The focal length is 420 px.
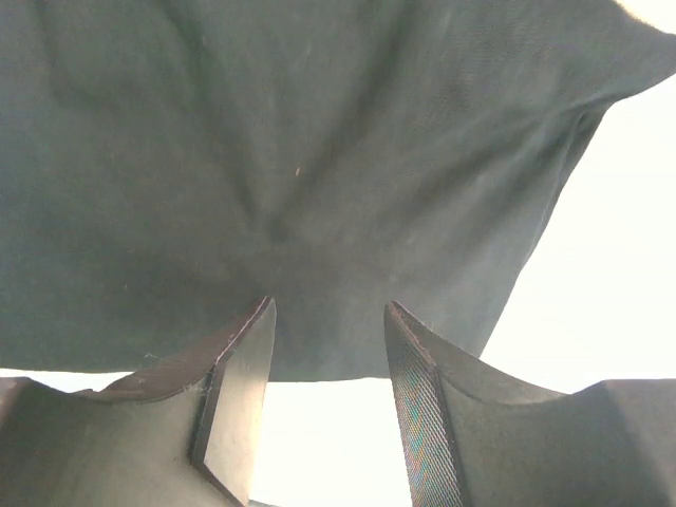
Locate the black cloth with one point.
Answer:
(297, 158)

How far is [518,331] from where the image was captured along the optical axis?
28.0 centimetres

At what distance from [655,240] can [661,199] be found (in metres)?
0.032

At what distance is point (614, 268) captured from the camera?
0.283 meters

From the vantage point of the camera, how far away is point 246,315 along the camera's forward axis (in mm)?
123

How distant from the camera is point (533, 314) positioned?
0.278 meters

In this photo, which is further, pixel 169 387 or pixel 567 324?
pixel 567 324

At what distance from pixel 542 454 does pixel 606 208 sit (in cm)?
26.5

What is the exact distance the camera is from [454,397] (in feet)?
0.207

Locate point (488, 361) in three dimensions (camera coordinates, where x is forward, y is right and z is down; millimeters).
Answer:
(283, 109, 72)

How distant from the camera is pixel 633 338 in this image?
0.327m

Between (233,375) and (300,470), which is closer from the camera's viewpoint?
(233,375)

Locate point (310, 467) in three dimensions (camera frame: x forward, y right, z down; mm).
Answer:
(277, -13, 141)

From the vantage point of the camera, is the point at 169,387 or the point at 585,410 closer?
the point at 585,410

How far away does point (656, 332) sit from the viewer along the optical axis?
33.3 centimetres

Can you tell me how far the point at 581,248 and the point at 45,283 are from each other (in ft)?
0.964

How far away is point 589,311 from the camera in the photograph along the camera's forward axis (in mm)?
295

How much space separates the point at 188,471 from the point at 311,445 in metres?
0.219
